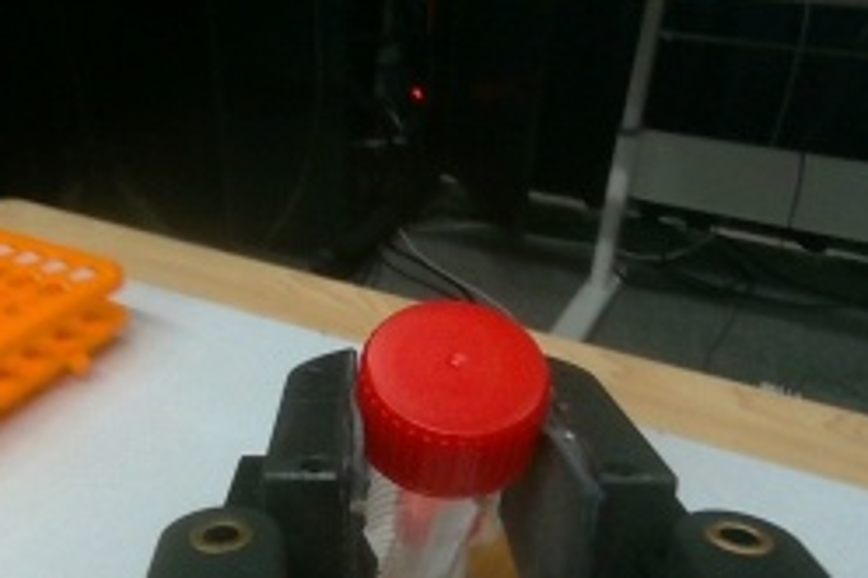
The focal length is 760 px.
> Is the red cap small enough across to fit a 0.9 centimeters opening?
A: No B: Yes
A
